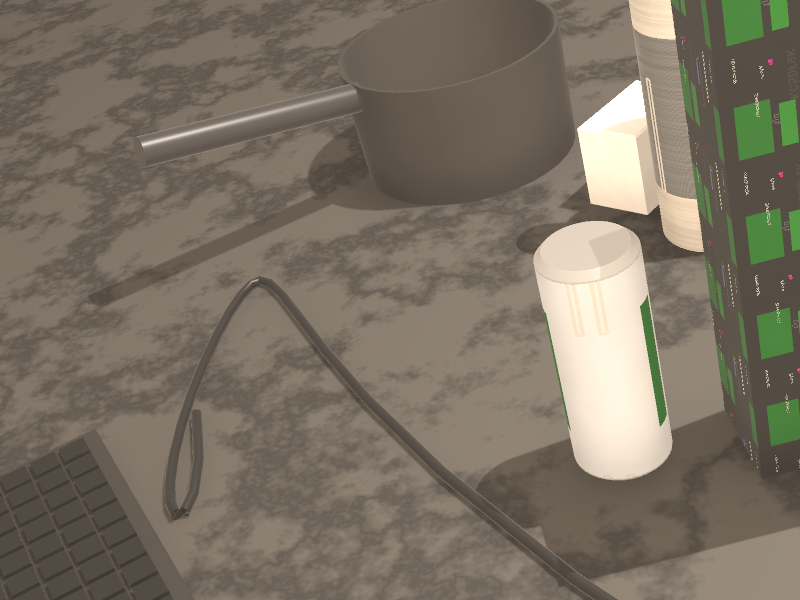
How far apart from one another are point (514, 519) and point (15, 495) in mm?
302

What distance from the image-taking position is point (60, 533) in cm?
77.3

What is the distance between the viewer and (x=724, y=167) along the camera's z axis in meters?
0.603

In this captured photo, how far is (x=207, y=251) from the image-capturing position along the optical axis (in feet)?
3.418

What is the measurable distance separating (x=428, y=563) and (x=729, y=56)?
0.980 feet

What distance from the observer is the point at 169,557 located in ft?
2.417

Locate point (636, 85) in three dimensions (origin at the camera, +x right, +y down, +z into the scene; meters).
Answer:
(0.167, -0.152, 0.966)

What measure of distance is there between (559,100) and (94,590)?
1.655 feet

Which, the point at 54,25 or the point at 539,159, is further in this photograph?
the point at 54,25

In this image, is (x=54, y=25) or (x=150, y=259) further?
(x=54, y=25)

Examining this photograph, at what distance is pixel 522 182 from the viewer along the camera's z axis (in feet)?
3.317

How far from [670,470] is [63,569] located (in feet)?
1.086

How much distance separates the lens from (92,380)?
92.7 centimetres

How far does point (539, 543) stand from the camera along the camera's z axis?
68.9cm

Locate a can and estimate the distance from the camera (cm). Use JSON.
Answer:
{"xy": [604, 348], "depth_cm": 67.1}

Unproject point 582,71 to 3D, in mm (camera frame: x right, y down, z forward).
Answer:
(154, -193, 1153)

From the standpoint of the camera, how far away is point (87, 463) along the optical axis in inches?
32.22
